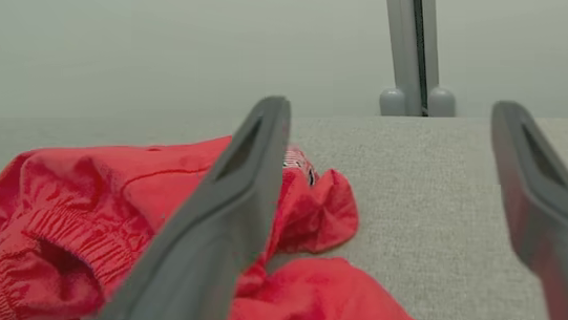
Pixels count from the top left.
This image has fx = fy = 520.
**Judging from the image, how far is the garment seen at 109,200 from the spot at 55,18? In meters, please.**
approximately 0.688 meters

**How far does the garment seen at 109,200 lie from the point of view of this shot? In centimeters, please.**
approximately 27.7 centimeters

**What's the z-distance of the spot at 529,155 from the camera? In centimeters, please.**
approximately 8.5 centimeters

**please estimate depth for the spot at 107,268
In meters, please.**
approximately 0.247 meters

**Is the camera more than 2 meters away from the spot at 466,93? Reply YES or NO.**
NO

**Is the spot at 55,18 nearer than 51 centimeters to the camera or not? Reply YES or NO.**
NO

